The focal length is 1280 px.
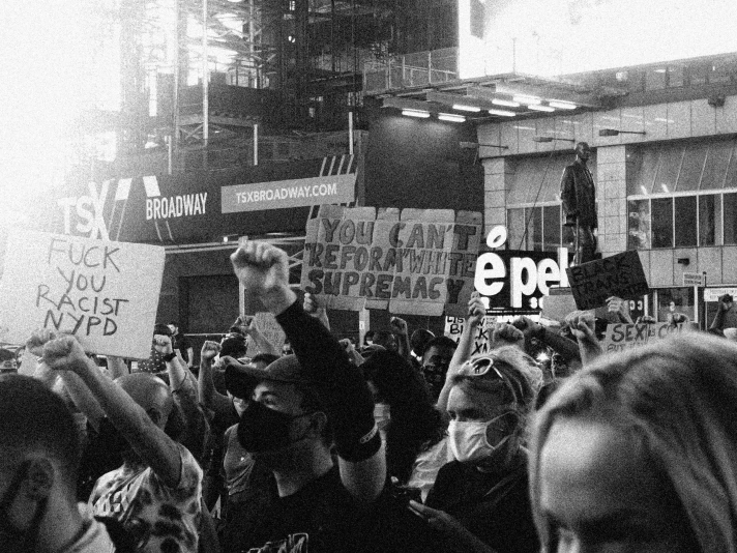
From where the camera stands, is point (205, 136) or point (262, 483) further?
point (205, 136)

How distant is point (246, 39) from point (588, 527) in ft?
141

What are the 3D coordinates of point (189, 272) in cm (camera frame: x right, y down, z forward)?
(-497, -10, 3545)

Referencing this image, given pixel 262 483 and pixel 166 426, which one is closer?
pixel 262 483

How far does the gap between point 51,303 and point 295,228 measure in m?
26.5

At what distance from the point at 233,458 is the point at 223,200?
94.6ft

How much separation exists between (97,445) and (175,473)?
99 centimetres

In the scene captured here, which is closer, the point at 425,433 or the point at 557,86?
the point at 425,433

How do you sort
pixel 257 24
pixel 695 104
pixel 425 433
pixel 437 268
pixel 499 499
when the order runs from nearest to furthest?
1. pixel 499 499
2. pixel 425 433
3. pixel 437 268
4. pixel 695 104
5. pixel 257 24

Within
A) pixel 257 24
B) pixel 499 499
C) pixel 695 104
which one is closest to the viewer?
pixel 499 499

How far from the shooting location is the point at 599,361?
161 cm

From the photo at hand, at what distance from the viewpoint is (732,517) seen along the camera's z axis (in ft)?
4.63

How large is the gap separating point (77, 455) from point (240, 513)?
0.66 metres

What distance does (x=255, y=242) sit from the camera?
3.39m

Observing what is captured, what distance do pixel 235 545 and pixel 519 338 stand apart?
440cm

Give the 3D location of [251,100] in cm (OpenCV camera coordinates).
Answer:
(-381, -569, 4136)

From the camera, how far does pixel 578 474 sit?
4.91 ft

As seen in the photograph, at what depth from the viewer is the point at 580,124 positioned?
3906 cm

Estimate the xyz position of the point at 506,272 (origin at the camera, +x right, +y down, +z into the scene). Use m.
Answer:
(2.84, -0.07, 26.23)

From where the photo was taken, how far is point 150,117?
139ft

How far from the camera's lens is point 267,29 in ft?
143

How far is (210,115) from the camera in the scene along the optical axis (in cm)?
4095

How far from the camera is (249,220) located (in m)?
34.1
